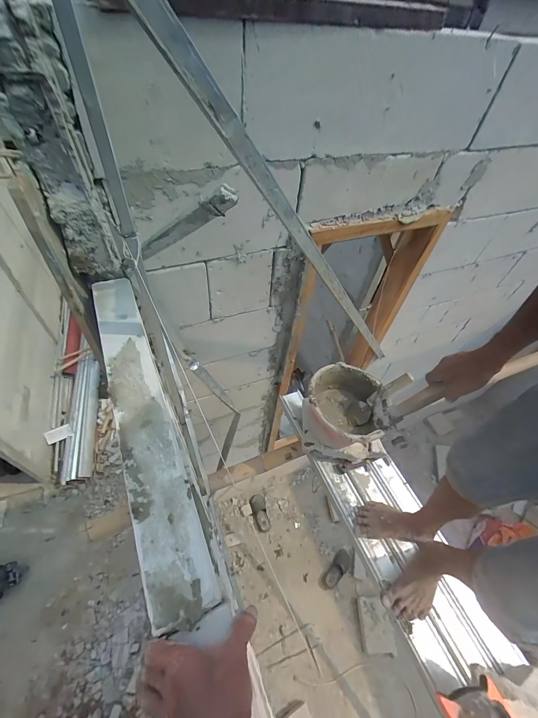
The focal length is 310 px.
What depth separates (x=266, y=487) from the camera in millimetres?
2701

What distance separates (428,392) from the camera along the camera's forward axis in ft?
1.960

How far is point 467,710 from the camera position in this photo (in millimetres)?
576

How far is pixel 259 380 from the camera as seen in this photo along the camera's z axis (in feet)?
4.291

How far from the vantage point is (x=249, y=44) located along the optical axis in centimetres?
50.1

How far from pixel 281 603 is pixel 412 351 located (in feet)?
6.454

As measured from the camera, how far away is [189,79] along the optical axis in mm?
358

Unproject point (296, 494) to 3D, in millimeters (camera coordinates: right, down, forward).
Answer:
(238, 1152, 2676)

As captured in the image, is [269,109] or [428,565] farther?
[428,565]

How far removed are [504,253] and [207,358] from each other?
1289 millimetres

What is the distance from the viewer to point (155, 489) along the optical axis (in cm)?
40.8

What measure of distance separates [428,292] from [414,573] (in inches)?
39.88

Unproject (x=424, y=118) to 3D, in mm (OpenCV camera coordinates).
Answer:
(352, -542, 708)

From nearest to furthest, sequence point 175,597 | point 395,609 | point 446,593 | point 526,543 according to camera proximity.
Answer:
point 175,597 → point 526,543 → point 395,609 → point 446,593

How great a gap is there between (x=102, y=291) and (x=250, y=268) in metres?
0.364

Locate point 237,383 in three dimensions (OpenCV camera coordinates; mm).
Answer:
(-128, 98, 1267)

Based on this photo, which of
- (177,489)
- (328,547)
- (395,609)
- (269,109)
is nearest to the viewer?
(177,489)

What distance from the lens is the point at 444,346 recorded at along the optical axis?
1850mm

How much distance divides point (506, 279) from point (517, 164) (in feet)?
2.343

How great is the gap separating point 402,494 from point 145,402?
0.886 metres

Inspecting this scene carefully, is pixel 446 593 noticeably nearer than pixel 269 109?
No

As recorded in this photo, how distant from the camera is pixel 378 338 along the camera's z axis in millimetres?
1404
